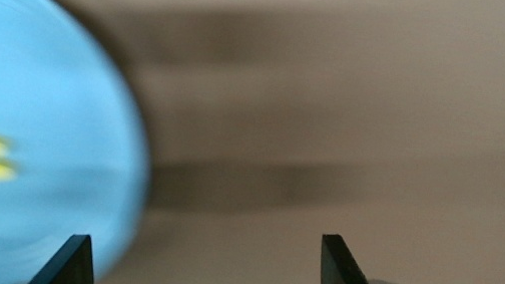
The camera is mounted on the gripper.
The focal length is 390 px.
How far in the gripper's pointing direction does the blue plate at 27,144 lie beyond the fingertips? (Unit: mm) approximately 46 mm
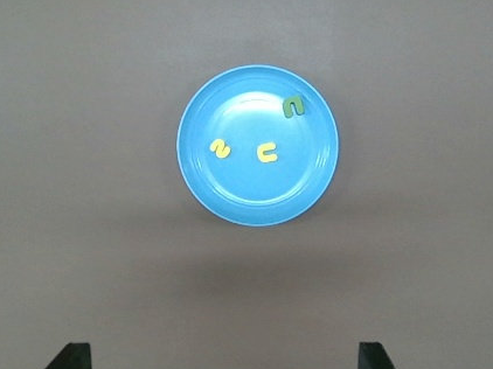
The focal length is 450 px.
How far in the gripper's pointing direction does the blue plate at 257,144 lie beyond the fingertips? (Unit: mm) approximately 416 mm
